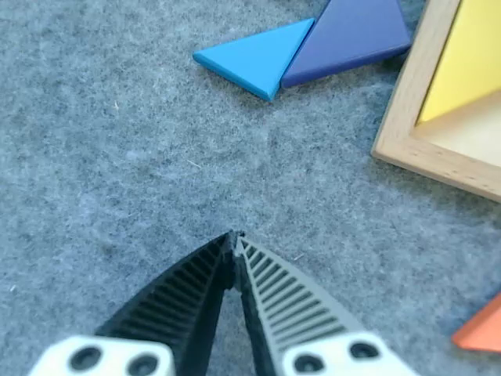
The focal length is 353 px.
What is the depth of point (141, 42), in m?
0.142
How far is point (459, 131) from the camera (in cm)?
12.1
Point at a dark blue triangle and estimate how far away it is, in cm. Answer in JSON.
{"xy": [352, 35], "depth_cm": 12.5}
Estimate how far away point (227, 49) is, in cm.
12.8
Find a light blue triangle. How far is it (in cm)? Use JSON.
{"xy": [254, 59], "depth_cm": 12.7}
